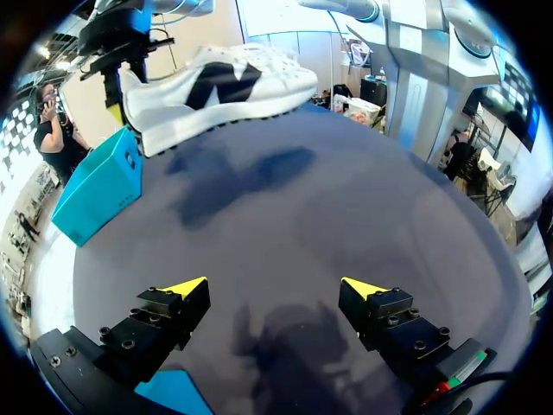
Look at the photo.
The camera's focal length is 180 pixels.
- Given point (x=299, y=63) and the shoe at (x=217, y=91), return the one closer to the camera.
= shoe at (x=217, y=91)
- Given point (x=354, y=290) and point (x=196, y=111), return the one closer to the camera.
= point (x=354, y=290)
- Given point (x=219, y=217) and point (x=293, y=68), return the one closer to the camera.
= point (x=293, y=68)
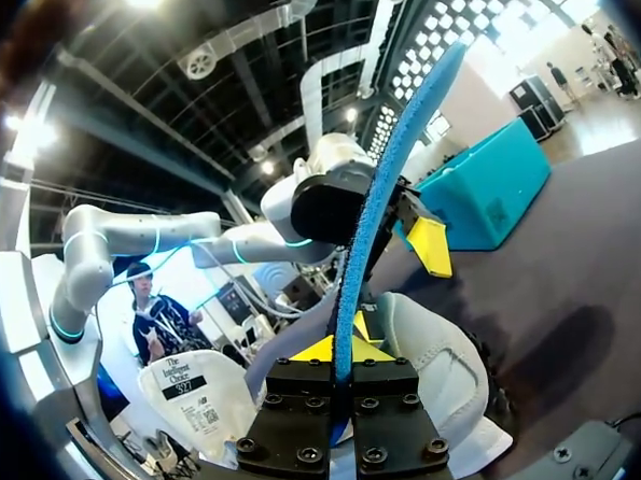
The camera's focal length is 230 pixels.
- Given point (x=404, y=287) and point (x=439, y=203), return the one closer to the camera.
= point (x=439, y=203)
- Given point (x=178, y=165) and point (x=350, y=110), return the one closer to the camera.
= point (x=178, y=165)
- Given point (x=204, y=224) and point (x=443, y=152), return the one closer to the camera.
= point (x=204, y=224)
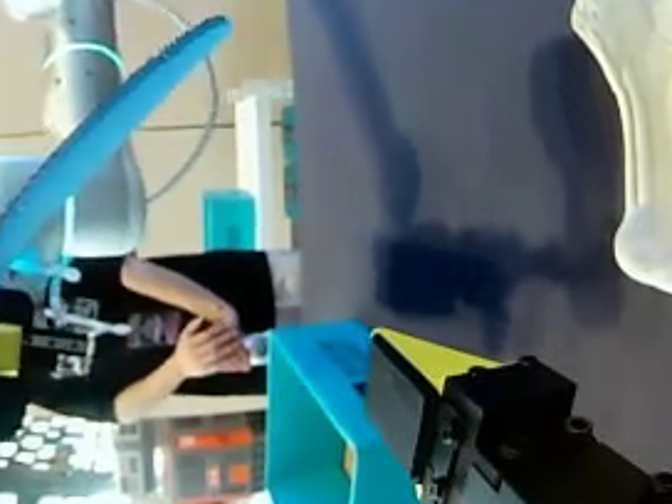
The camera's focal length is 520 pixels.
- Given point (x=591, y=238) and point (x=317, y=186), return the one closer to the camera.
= point (x=591, y=238)
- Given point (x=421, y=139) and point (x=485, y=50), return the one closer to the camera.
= point (x=485, y=50)
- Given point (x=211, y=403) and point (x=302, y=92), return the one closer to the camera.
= point (x=302, y=92)
